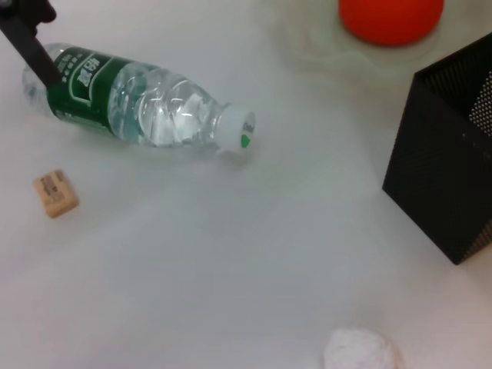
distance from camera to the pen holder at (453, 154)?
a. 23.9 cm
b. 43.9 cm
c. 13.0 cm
a.
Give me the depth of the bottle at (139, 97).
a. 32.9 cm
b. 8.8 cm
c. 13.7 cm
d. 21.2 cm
a.
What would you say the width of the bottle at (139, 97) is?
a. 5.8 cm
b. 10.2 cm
a.
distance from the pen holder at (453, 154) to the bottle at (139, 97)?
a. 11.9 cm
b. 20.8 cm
b.
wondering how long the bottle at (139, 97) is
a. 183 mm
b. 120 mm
a.
